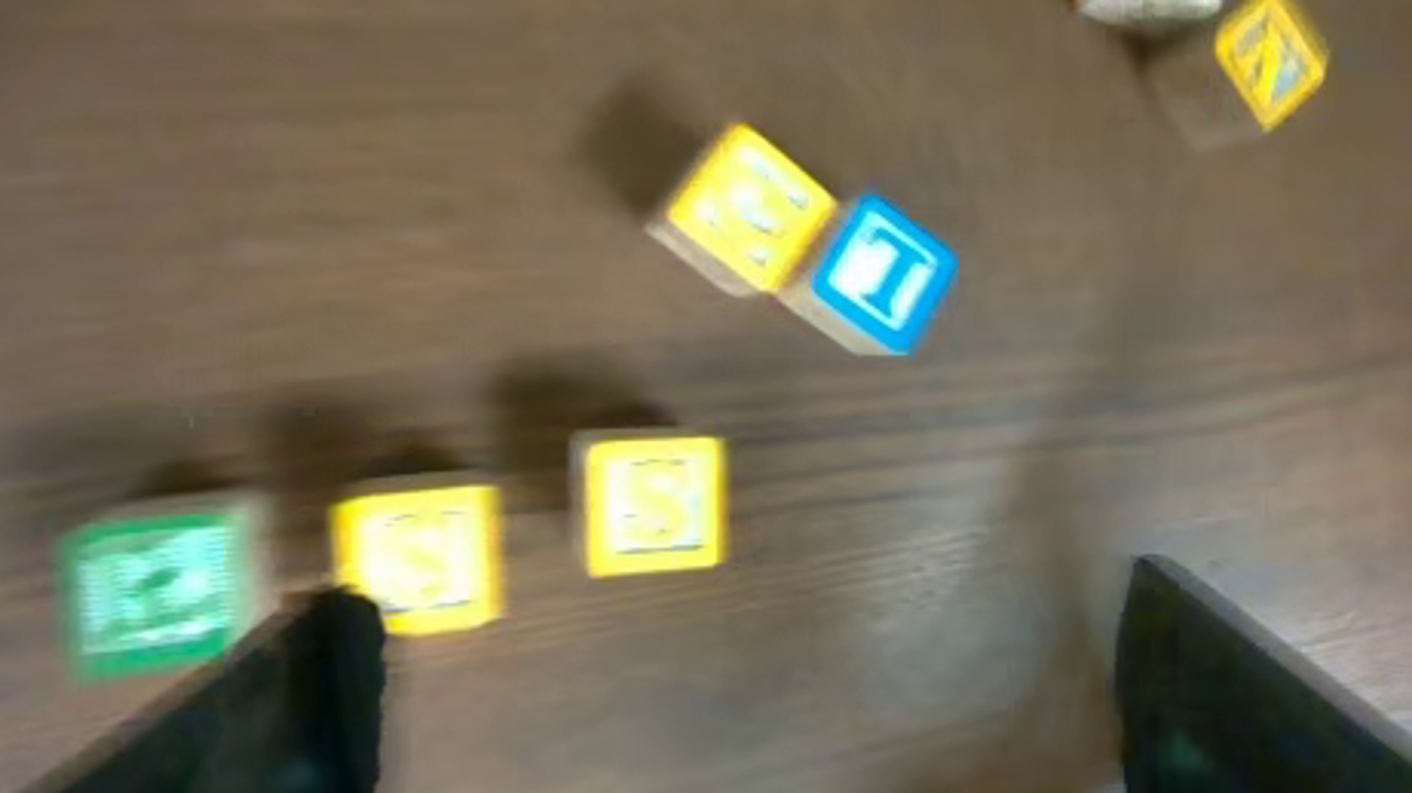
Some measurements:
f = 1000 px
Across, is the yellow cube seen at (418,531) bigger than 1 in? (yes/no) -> yes
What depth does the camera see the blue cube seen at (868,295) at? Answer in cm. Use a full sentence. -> Relative to the camera, the blue cube seen at (868,295) sits at a depth of 24.9 cm.
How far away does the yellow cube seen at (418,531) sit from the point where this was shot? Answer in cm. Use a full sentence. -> From the lens, the yellow cube seen at (418,531) is about 21.7 cm away.
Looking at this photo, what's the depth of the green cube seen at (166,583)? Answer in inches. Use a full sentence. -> Relative to the camera, the green cube seen at (166,583) sits at a depth of 8.0 in.
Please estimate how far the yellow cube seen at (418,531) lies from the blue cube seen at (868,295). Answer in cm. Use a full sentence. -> distance from the yellow cube seen at (418,531) to the blue cube seen at (868,295) is roughly 11.9 cm
